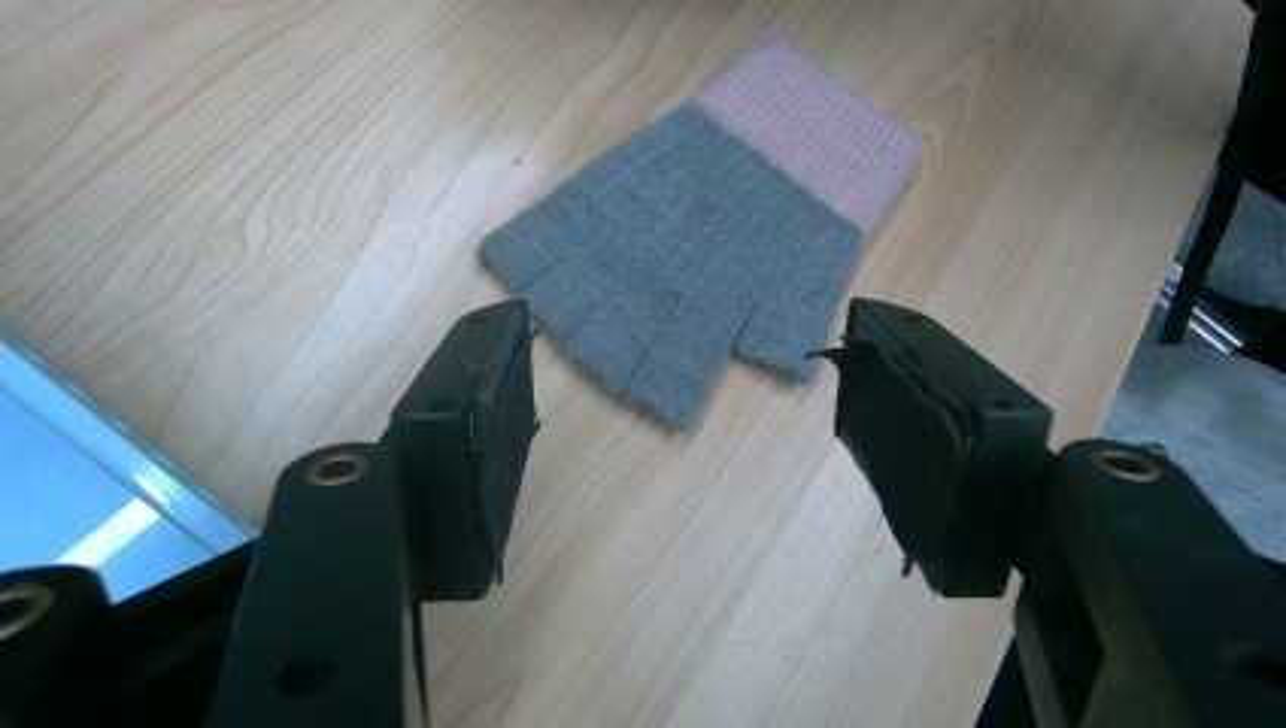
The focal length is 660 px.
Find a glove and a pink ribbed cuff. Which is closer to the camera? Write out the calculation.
Glove: pixel (677, 262), depth ≈ 23.4 cm
Pink ribbed cuff: pixel (777, 101), depth ≈ 27.1 cm
Comparison: 23.4 < 27.1
Closer to the camera: glove
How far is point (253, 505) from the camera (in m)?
0.188
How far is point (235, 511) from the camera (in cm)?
18.5
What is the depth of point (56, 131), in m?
0.214
